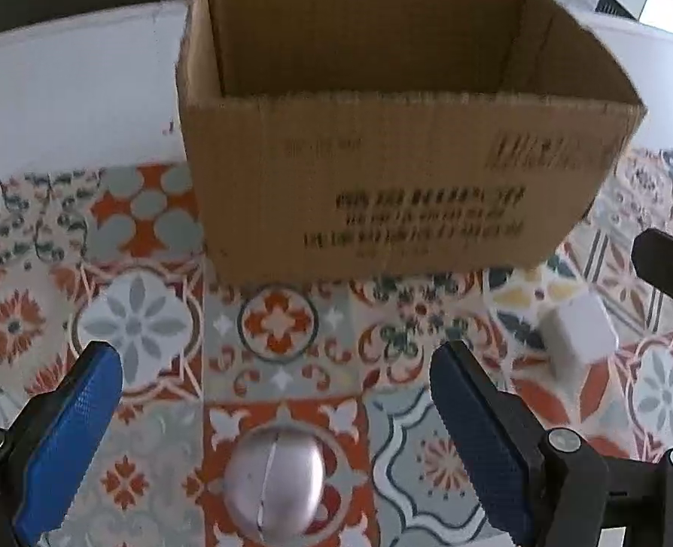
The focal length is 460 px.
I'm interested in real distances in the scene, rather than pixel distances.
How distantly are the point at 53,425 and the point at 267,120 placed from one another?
135mm

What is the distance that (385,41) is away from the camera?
0.296 m

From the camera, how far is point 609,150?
0.209 m

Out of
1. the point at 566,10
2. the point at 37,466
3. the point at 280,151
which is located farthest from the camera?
the point at 566,10

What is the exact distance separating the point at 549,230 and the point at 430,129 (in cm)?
13.3

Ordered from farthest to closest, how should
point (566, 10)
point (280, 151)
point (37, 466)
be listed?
point (566, 10) → point (280, 151) → point (37, 466)

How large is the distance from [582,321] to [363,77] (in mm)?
230

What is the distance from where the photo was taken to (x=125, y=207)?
0.319 metres

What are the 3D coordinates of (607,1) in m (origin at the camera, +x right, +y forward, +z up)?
(1.640, 1.995, 1.480)

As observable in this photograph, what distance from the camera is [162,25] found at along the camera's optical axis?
0.455m

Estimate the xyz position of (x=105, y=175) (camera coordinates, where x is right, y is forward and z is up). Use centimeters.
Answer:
(-18.5, 33.4, 7.7)

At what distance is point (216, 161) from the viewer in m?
0.188

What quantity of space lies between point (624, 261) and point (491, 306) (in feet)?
0.455

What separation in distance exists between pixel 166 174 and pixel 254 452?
22.6cm

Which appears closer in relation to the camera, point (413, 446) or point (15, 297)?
point (413, 446)

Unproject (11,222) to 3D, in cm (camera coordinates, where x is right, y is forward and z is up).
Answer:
(-25.8, 30.3, 3.5)

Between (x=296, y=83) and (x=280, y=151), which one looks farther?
(x=296, y=83)

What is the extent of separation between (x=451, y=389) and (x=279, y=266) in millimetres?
183

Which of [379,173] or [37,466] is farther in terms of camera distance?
[379,173]

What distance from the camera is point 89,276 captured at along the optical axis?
286 millimetres

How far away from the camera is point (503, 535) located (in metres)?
0.227

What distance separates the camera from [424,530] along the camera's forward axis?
228 mm

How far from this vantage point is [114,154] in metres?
0.346
